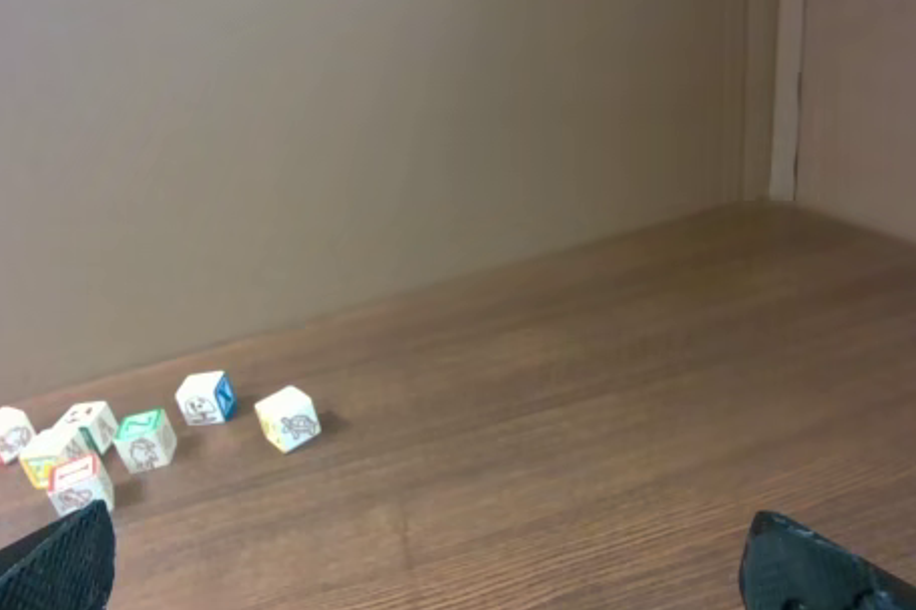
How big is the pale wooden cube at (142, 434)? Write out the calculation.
Physical size ≈ 4.0 cm
Endpoints: (136, 414), (154, 467)
Size in the image = √((154 - 136)² + (467 - 414)²) = 56 px
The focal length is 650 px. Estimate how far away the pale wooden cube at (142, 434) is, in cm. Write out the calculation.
Depth = focal length × physical size / size in the image = 650 × 4.0 / 56 = 46.4 cm
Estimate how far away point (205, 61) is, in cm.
52.8
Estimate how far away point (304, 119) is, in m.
0.565
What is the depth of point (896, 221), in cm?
57.2
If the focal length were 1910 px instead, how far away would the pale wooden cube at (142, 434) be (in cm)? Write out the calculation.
Depth = focal length × physical size / size in the image = 1910 × 4.0 / 56 = 136.4 cm
